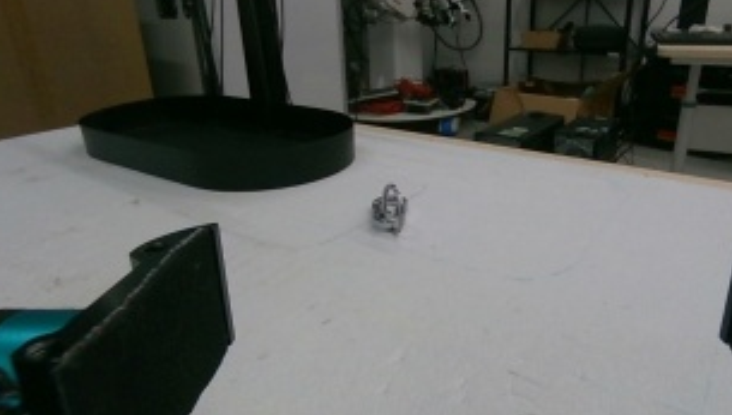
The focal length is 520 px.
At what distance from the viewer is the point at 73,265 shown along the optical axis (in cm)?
30.4

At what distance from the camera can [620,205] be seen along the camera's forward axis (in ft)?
1.08

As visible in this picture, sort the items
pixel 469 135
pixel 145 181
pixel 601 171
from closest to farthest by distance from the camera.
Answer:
1. pixel 601 171
2. pixel 145 181
3. pixel 469 135

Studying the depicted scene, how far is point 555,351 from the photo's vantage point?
0.657 ft

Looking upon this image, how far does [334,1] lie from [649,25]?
1.71 metres

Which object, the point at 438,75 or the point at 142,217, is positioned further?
the point at 438,75

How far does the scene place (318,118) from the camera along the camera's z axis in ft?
1.70

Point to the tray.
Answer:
(217, 145)

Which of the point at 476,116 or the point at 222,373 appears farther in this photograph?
the point at 476,116

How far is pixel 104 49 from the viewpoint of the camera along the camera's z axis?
6.522 ft

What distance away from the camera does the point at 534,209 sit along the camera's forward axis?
1.089ft

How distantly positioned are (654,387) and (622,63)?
2944 millimetres

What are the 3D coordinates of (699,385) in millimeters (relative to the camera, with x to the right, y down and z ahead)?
(121, 64, 175)

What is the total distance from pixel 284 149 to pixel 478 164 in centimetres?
15.7

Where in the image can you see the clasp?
(390, 212)

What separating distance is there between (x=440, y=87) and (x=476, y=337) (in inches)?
130.58

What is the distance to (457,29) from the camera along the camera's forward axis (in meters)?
3.64

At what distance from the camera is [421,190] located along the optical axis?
38.0 cm

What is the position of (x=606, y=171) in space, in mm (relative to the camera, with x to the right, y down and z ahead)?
(188, -28, 392)
